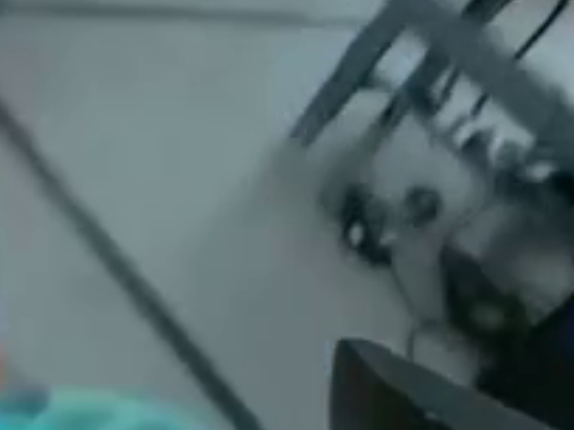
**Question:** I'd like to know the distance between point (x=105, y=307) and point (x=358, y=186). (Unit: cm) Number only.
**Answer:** 110

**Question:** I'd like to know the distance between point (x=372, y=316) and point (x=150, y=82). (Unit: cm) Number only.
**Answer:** 90

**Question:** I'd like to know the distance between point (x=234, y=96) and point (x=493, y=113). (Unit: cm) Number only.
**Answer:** 73

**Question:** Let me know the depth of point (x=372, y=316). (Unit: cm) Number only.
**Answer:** 235

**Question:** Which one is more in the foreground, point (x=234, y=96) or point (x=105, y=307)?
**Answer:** point (x=105, y=307)

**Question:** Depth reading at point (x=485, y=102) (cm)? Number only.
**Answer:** 270

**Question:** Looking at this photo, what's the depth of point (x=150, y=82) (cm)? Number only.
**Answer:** 260

